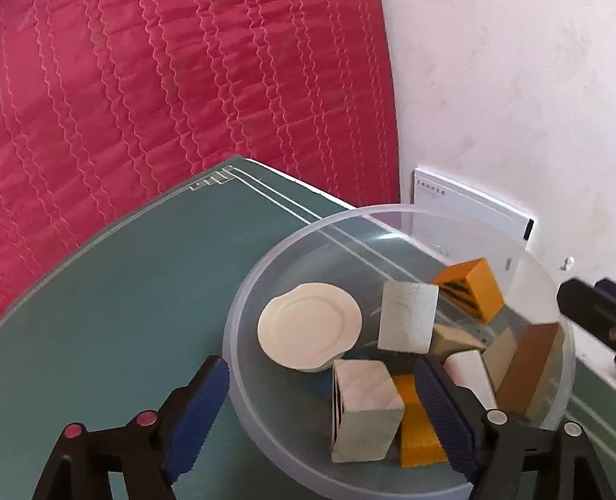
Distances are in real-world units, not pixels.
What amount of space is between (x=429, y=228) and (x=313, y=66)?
52.5cm

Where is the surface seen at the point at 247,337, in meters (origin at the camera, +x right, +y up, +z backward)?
(-0.038, -0.053, -0.171)

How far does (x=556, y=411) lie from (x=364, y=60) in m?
0.788

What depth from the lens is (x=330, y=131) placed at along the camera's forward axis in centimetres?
66.8

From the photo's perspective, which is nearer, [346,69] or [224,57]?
[224,57]

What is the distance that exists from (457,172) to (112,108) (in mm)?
839

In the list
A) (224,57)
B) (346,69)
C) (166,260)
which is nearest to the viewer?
(166,260)

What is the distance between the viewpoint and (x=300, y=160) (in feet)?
2.151

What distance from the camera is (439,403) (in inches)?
3.04

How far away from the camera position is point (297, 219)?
1.042ft

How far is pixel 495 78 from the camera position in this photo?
48.3 cm

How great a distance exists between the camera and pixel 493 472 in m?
0.041

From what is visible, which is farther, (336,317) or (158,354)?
(158,354)

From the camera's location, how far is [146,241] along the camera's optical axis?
1.164ft

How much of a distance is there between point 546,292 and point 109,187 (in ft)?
2.052

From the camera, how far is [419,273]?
0.739 ft

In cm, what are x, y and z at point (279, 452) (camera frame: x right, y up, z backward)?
(-1.4, -9.2, -10.9)

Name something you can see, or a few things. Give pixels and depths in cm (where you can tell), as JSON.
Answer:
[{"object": "pale cube", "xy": [364, 411], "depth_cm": 11.2}, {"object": "brown block", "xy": [529, 373], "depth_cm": 11.4}, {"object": "cream plate", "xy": [310, 325], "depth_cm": 17.7}, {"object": "yellow block", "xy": [418, 429], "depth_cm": 11.5}, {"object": "clear plastic bowl", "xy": [247, 298]}, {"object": "striped orange block", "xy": [472, 288], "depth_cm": 17.4}]
